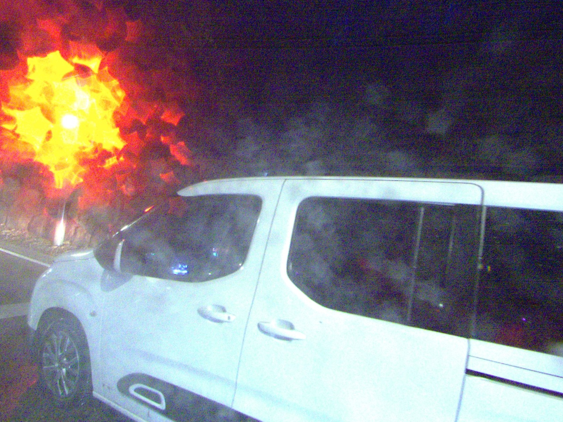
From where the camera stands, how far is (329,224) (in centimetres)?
169

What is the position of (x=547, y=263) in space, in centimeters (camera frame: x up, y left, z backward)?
(-18, -95, -129)

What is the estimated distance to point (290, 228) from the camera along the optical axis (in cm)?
174

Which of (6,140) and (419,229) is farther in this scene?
(6,140)

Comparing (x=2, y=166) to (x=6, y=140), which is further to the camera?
(x=6, y=140)

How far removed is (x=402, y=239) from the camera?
152 cm

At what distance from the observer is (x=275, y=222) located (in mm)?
1842

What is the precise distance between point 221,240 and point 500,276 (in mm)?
1359

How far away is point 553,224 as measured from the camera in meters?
1.32

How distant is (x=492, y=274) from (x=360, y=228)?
1.74ft

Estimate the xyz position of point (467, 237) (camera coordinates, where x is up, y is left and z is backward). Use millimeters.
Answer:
(-101, -724, -1392)

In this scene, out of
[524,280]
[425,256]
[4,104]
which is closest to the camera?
[524,280]

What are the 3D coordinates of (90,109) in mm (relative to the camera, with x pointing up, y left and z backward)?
(2374, 4650, -8310)

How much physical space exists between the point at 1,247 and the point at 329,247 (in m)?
9.54

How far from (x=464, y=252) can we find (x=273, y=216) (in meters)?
0.89

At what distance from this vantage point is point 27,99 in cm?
1938

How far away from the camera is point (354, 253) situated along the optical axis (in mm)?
1591

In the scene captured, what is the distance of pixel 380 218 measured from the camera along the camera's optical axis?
5.24 ft

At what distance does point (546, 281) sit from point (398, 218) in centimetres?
55

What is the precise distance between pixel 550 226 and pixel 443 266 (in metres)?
0.39

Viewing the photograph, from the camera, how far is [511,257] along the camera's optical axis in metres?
1.32

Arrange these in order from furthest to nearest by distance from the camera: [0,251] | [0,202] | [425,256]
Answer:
[0,202]
[0,251]
[425,256]
